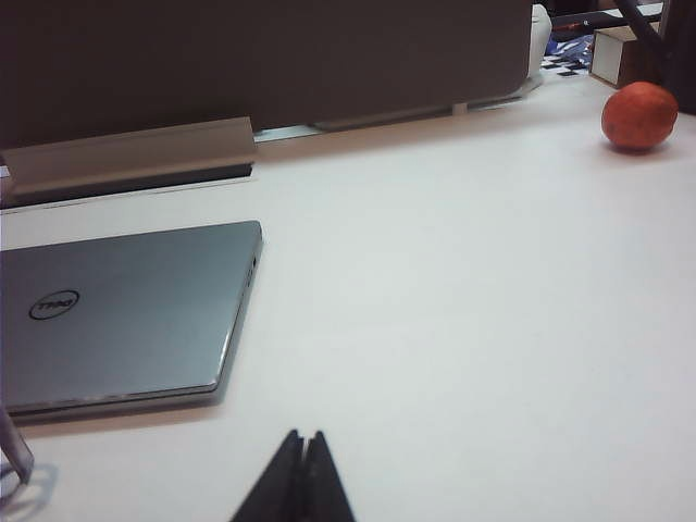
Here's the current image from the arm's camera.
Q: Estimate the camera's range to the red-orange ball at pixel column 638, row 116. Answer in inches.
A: approximately 22.0 in
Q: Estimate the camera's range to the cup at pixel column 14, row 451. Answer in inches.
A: approximately 10.5 in
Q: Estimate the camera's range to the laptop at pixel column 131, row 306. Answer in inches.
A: approximately 16.0 in
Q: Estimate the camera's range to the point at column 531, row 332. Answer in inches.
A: approximately 14.0 in
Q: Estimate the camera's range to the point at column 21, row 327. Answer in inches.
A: approximately 15.6 in
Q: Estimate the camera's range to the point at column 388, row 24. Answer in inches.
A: approximately 27.0 in
